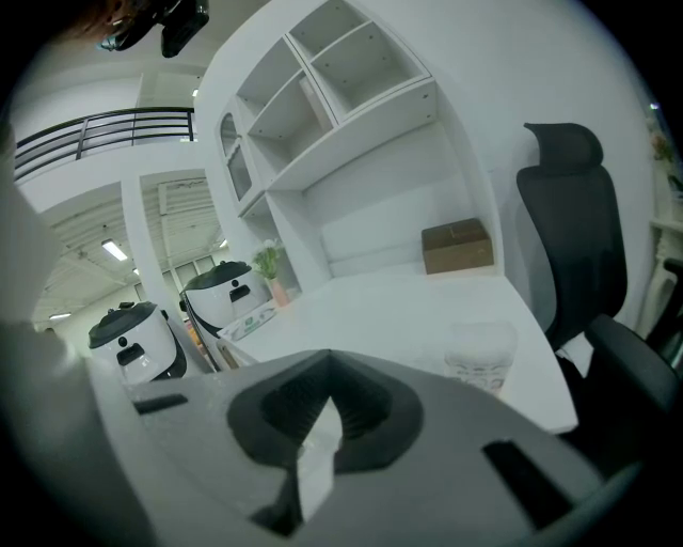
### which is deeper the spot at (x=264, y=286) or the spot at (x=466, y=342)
The spot at (x=264, y=286)

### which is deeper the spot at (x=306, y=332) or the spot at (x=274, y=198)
The spot at (x=274, y=198)

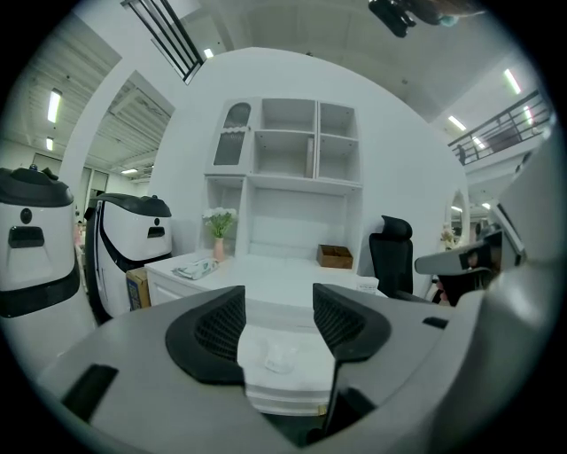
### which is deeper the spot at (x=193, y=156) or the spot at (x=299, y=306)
The spot at (x=193, y=156)

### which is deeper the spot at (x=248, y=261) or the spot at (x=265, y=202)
The spot at (x=265, y=202)

